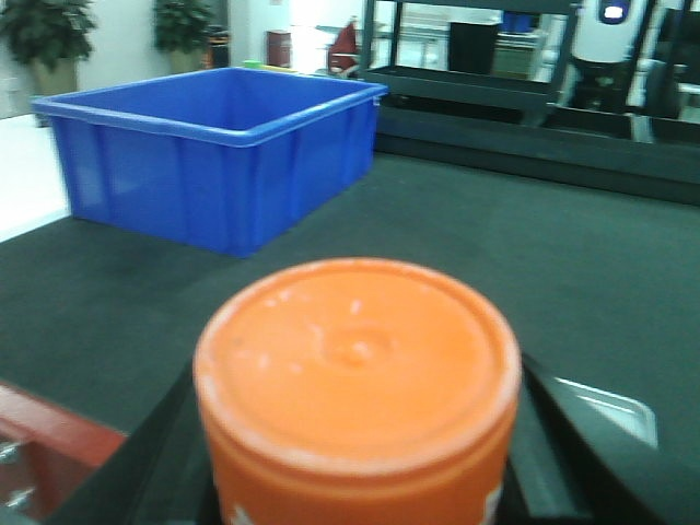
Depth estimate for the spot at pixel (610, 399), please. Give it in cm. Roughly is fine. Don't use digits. fifty-one centimetres
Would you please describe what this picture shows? An orange-capped object is close to the camera above a dark surface, with an empty-looking blue bin, potted plants and some equipment in the background.
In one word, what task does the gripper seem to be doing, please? Grasping
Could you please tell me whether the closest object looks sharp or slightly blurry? Slightly blurry
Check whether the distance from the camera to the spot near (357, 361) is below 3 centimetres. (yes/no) no
